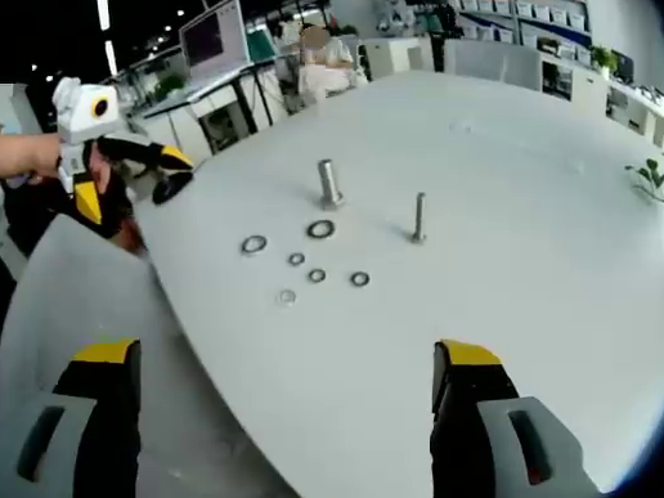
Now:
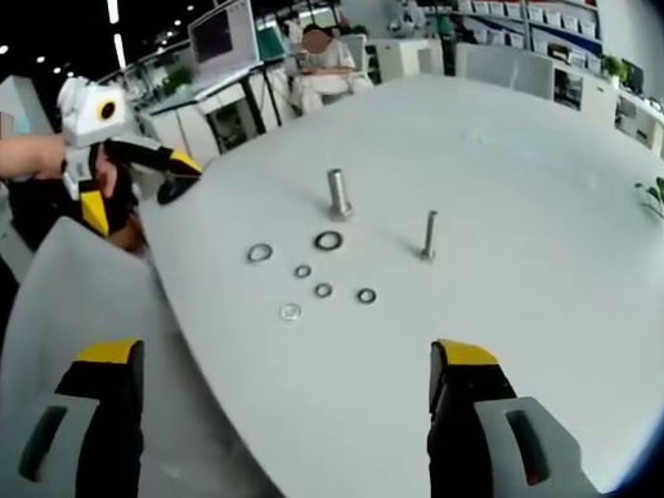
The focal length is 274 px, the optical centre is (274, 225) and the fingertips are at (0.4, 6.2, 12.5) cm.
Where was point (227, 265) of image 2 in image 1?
[222, 258]
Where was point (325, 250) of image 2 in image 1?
[318, 238]
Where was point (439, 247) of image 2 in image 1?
[429, 231]
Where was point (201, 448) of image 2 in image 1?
[204, 447]
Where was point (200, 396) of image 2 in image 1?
[202, 393]
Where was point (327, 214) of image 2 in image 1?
[319, 204]
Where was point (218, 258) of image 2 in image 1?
[213, 251]
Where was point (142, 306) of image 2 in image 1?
[140, 302]
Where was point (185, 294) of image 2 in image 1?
[182, 289]
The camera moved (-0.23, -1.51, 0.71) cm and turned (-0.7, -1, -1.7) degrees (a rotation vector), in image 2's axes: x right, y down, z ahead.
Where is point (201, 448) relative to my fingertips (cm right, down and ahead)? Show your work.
In image 1: (204, 447)
Lens distortion: too large to triangulate
Depth ~ 16.1 cm
Right of the camera ~ -5.9 cm
Down from the camera ~ 18.1 cm
Offset = (right, down, depth) - fingertips = (-5.9, 18.1, 16.1) - (0.4, 6.2, 12.5) = (-6.3, 11.9, 3.6) cm
Is that point where the fingertips would close? no
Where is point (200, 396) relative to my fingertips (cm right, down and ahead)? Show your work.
In image 1: (202, 393)
Lens distortion: too large to triangulate
Depth ~ 20.9 cm
Right of the camera ~ -6.8 cm
Down from the camera ~ 15.7 cm
Offset = (right, down, depth) - fingertips = (-6.8, 15.7, 20.9) - (0.4, 6.2, 12.5) = (-7.2, 9.5, 8.4) cm
Is that point where the fingertips would close? no
